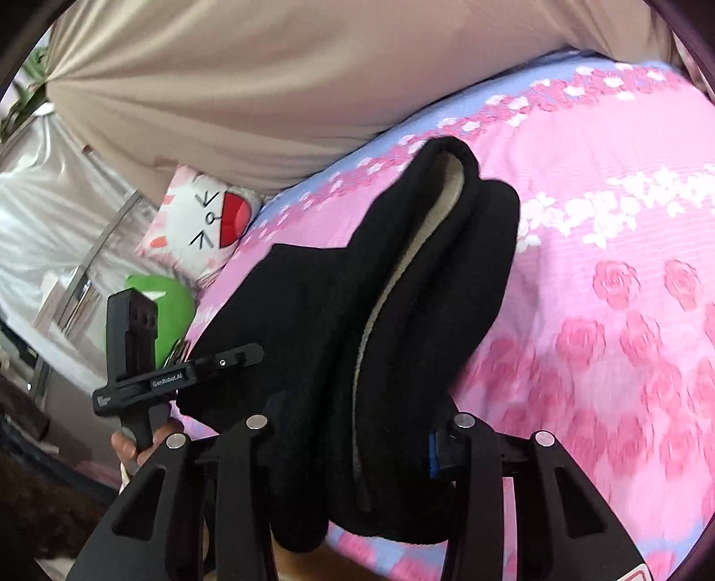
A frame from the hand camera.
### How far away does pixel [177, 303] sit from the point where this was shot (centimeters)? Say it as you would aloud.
seventy-one centimetres

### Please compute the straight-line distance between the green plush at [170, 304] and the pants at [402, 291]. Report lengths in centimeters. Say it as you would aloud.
eighty-two centimetres

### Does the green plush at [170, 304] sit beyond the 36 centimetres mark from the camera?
yes

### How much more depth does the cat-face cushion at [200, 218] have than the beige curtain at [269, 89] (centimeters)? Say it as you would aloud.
thirty-four centimetres

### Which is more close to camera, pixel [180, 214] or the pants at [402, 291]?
the pants at [402, 291]

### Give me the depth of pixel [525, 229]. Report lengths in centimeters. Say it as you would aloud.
eighteen centimetres

